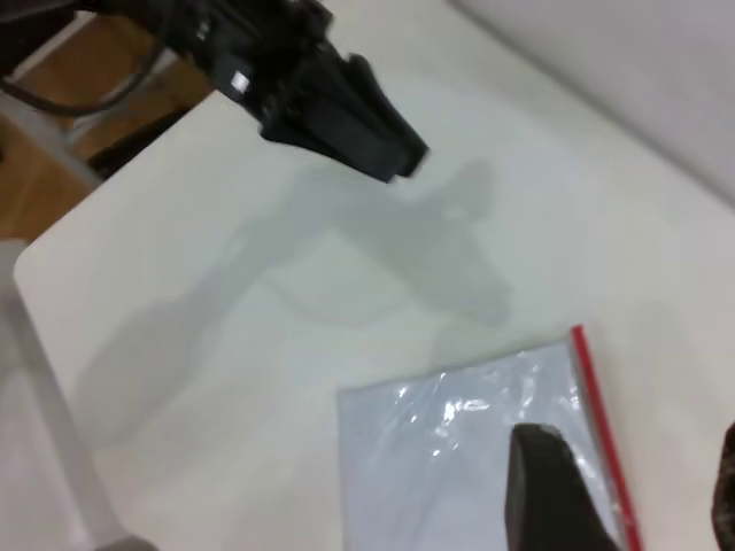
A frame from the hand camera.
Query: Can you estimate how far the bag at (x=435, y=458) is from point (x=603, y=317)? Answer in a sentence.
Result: They're about 18.5 cm apart.
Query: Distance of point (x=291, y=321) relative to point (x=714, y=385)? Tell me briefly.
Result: Roughly 38.0 cm.
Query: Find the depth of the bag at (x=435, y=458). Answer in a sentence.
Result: That's 59.3 cm.
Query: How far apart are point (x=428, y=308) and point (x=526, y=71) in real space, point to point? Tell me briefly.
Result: 27.4 cm or so.
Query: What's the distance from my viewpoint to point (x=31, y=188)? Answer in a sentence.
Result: The camera is 201.1 cm from point (x=31, y=188).
